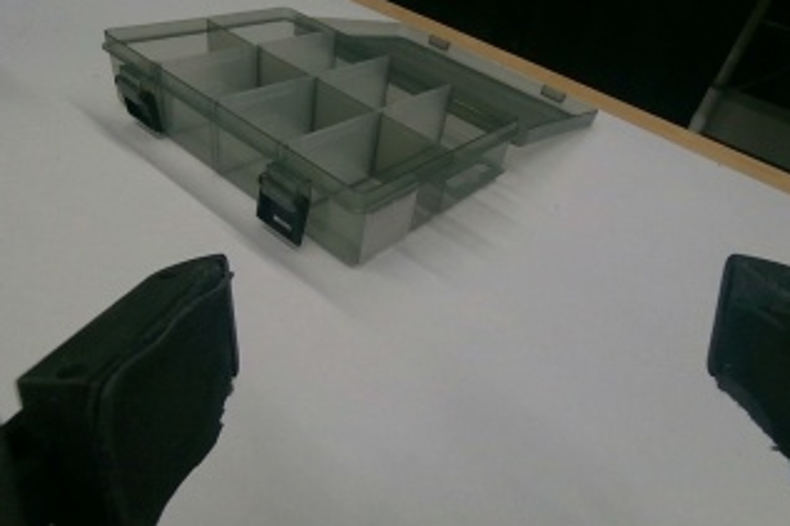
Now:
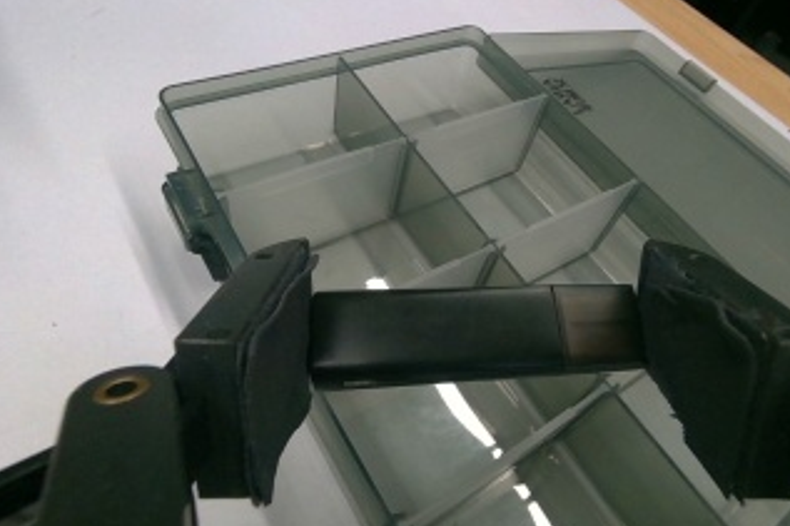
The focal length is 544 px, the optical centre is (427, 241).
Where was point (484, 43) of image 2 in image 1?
[297, 19]
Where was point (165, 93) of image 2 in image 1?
[110, 32]
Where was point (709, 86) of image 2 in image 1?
[447, 46]
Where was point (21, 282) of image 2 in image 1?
[28, 144]
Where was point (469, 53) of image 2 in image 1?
[289, 25]
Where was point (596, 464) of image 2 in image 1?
[389, 171]
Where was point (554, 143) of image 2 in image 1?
[346, 59]
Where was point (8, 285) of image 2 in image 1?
[21, 146]
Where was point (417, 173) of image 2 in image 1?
[266, 63]
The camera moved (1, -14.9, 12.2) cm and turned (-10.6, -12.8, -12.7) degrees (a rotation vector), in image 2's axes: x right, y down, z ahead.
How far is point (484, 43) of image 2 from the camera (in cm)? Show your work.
Same point in image 1: (297, 19)
Lens distortion: small
Corrected for the turn = (297, 19) rotated by (10.6, 12.8, 12.7) degrees = (481, -116)
Shift in y = -116 − 43 = -159 px
Pixels from centre = -116 − 241 = -357 px
Depth = (focal length × move down − pixels from centre × move ahead) / shift = (544 × (-14.9) − (-357) × 12.2) / (-159) = (-8105.6 − (-4355.4)) / (-159) = -3750.2 / (-159) = 23.6 cm
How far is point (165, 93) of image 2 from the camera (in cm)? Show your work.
Same point in image 1: (110, 32)
Lens distortion: small
Corrected for the turn = (110, 32) rotated by (10.6, 12.8, 12.7) degrees = (296, -122)
Shift in y = -122 − 93 = -215 px
Pixels from centre = -122 − 241 = -363 px
Depth = (focal length × move down − pixels from centre × move ahead) / shift = (544 × (-14.9) − (-363) × 12.2) / (-215) = (-8105.6 − (-4428.6)) / (-215) = -3677 / (-215) = 17.1 cm
